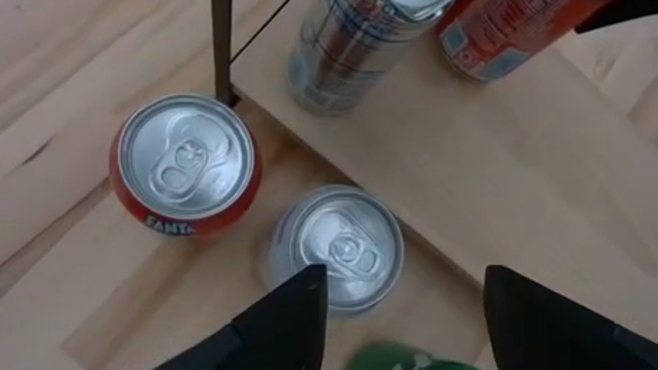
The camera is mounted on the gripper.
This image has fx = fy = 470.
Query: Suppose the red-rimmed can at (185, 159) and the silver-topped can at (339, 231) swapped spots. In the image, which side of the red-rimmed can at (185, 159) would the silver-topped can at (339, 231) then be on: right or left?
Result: left
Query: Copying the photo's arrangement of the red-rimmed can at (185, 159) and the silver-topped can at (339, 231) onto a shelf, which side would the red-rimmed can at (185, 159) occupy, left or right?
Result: left
